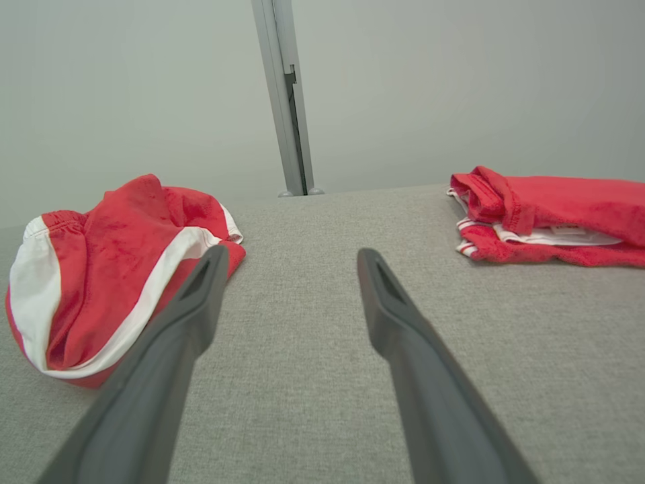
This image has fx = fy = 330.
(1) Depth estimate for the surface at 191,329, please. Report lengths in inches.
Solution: Approximately 3.0 inches.
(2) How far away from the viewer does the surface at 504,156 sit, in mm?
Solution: I'd estimate 691 millimeters.
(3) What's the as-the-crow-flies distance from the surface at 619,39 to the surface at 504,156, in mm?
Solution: Around 253 millimeters.
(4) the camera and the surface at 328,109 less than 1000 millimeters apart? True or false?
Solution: True.
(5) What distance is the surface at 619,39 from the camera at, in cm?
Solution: That's 56.3 centimeters.
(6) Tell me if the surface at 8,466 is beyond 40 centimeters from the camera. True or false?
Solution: False.
